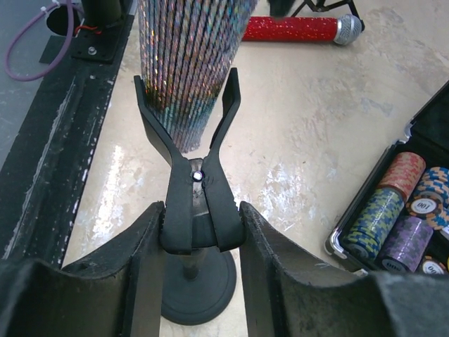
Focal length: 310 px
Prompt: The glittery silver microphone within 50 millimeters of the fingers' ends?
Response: no

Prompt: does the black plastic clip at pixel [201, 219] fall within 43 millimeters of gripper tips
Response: yes

